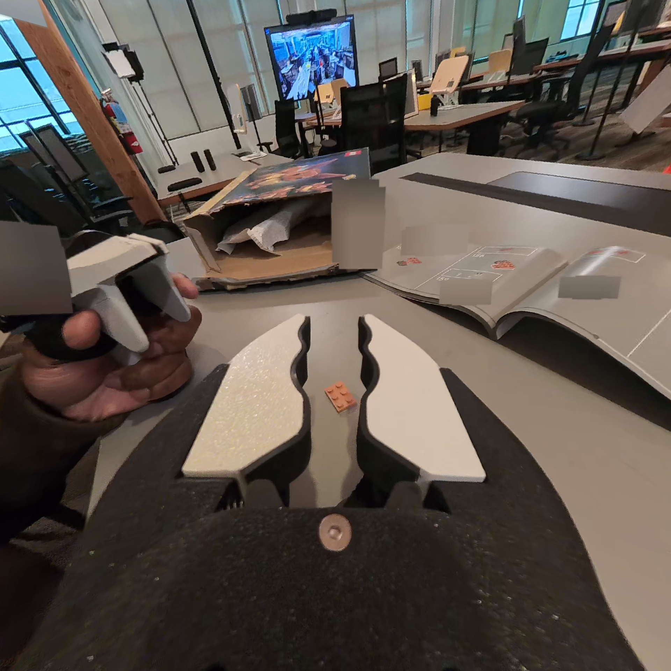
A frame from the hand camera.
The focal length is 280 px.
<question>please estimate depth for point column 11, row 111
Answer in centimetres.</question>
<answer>461.6cm</answer>
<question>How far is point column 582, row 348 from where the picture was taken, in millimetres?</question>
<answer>211mm</answer>
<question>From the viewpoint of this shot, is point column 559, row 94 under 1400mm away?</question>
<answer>Nope</answer>
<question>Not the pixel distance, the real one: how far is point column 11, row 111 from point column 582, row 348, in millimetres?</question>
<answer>7957mm</answer>
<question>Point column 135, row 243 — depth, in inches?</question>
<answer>5.5in</answer>
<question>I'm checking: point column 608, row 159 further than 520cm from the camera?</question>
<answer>Nope</answer>
